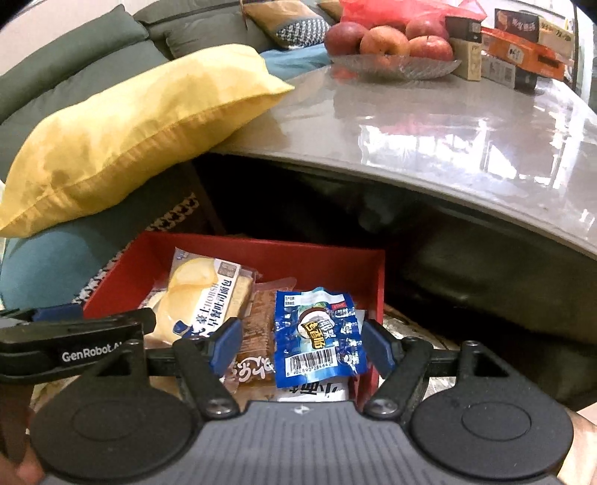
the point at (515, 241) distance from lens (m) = 0.142
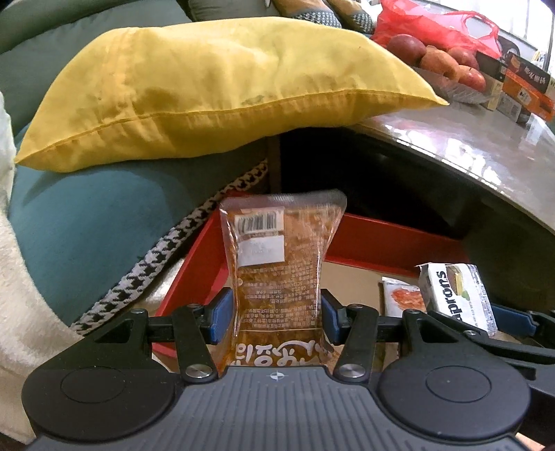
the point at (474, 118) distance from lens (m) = 0.305
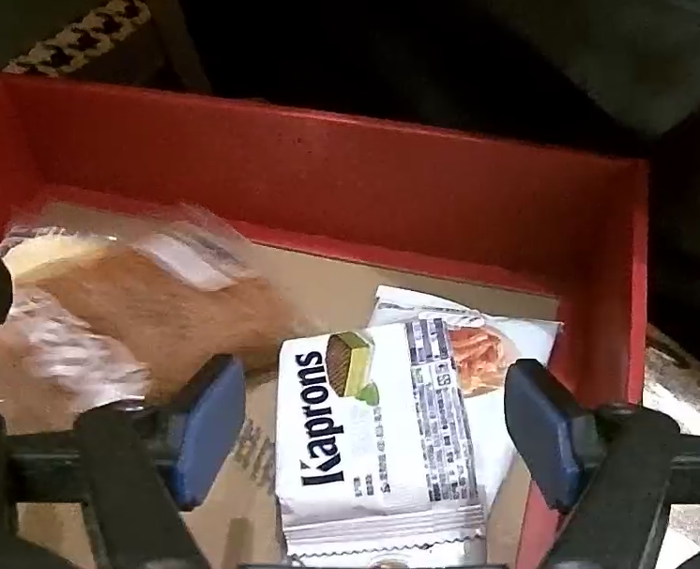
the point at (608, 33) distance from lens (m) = 0.181
